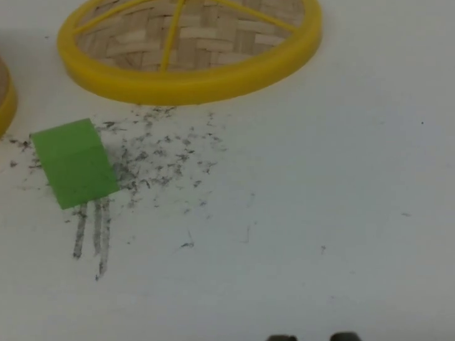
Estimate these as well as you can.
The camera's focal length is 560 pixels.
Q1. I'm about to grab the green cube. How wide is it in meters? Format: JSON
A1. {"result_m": 0.032}

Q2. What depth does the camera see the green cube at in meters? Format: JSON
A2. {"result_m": 0.289}

